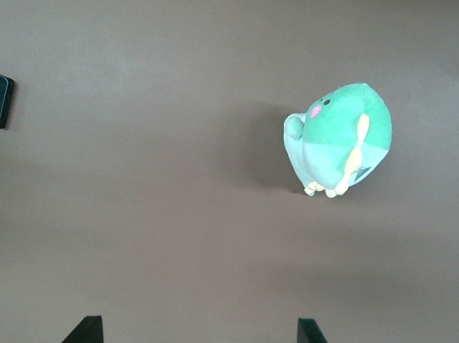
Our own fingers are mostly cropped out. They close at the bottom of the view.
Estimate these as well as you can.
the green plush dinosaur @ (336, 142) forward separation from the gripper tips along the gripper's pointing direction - 0.226 m.
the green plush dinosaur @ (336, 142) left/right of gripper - Right.
